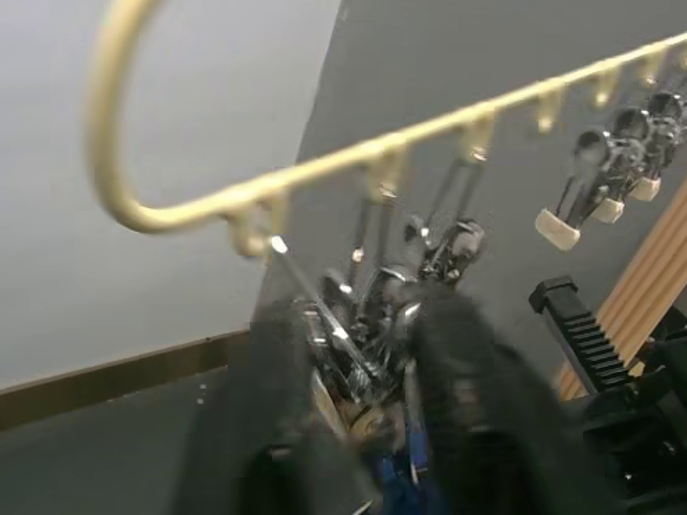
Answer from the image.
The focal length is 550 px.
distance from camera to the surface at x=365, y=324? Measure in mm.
105 mm

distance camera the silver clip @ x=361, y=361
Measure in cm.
9.9 cm

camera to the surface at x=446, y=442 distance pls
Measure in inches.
2.7 in

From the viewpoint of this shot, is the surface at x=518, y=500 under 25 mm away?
nope

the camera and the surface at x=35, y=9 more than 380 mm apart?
yep

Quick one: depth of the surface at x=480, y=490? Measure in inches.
2.6 in

